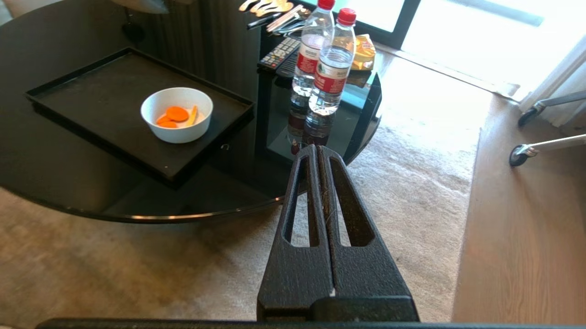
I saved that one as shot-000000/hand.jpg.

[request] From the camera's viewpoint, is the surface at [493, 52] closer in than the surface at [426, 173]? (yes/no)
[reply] no
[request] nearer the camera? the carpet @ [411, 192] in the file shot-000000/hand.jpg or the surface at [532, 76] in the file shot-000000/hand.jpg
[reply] the carpet @ [411, 192] in the file shot-000000/hand.jpg
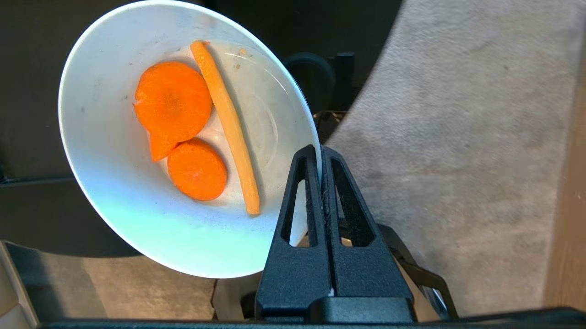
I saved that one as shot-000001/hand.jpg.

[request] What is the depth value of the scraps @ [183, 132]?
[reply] approx. 0.16 m
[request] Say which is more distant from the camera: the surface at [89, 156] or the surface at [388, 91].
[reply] the surface at [388, 91]
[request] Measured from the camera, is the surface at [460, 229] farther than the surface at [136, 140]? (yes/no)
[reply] yes
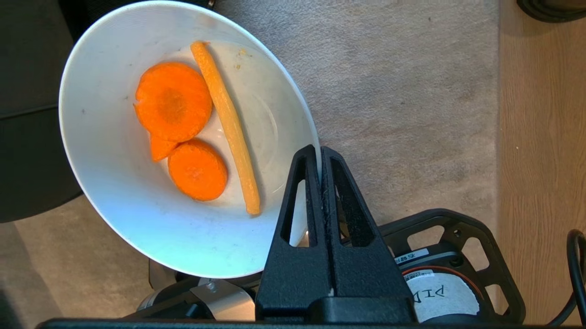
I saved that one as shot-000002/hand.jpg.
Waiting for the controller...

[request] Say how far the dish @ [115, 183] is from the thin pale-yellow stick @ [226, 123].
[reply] approx. 0.07 m
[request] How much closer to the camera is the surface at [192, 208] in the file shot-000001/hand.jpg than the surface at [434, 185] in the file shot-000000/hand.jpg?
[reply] 0.98 m
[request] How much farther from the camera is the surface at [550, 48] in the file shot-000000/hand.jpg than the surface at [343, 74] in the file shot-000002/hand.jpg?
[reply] 0.78 m
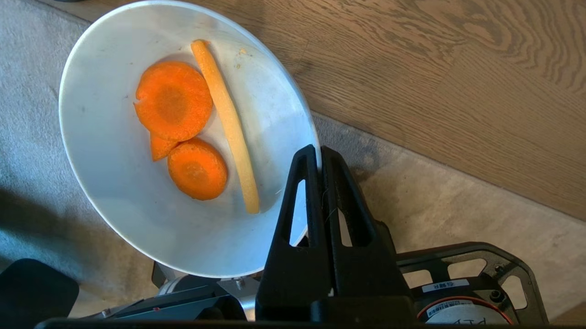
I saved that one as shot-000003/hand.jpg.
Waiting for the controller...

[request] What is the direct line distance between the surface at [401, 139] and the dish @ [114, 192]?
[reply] approx. 0.70 m
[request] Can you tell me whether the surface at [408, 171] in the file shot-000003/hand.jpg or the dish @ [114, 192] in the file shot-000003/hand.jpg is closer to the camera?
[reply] the dish @ [114, 192] in the file shot-000003/hand.jpg
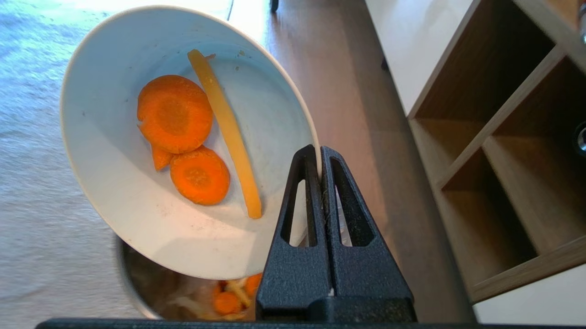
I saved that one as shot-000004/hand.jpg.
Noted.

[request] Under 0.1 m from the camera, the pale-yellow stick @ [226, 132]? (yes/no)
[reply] no
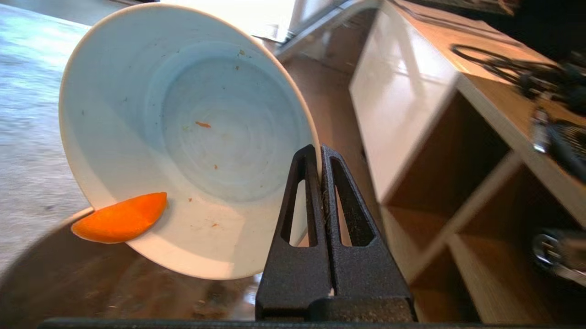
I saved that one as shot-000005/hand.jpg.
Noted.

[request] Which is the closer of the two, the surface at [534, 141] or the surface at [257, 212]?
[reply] the surface at [257, 212]
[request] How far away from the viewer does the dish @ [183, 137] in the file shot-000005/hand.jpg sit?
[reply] approx. 0.18 m
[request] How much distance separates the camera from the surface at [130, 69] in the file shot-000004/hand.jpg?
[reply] approx. 0.15 m
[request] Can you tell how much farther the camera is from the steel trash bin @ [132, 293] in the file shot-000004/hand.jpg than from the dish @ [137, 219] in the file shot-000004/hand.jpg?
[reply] approx. 0.07 m
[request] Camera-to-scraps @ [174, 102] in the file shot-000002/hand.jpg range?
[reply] approx. 0.15 m
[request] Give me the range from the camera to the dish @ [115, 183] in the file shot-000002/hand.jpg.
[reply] approx. 0.15 m
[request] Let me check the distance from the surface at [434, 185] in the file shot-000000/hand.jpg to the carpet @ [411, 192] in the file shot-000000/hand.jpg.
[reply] approx. 0.12 m
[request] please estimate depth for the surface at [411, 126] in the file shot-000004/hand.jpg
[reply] approx. 0.63 m
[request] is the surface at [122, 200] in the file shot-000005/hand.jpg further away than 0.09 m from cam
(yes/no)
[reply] yes
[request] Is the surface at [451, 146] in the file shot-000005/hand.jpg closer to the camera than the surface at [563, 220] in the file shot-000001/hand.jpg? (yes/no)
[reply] yes
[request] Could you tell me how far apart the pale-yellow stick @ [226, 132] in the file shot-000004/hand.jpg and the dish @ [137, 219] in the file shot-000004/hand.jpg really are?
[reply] approx. 0.07 m
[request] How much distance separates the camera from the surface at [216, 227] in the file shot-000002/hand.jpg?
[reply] approx. 0.17 m
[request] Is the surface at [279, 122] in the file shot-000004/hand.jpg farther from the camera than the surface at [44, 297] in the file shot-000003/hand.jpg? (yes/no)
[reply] no
